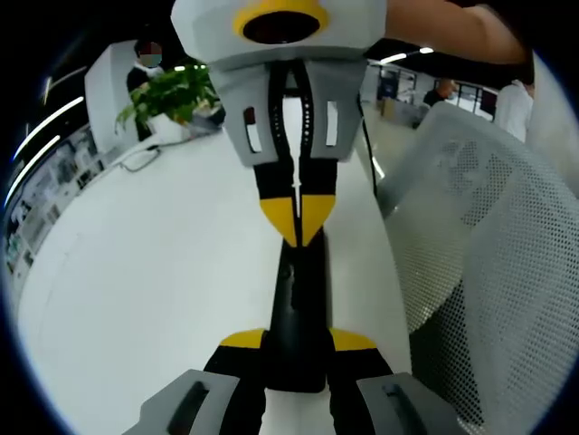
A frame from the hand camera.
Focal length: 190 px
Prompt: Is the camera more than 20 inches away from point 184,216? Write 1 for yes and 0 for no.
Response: 0

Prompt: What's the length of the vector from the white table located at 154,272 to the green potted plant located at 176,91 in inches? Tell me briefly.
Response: Around 21.1 inches, point to point.

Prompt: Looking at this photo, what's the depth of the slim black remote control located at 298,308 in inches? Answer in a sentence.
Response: The depth is 5.1 inches.

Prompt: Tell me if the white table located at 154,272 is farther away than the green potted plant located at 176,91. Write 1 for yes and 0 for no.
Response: 0

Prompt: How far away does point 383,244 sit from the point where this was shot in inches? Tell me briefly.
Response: Estimated at 7.1 inches.

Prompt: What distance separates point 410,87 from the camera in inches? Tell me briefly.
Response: 117.6 inches.

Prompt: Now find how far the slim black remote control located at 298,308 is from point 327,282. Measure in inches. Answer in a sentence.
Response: It comes to 1.5 inches.

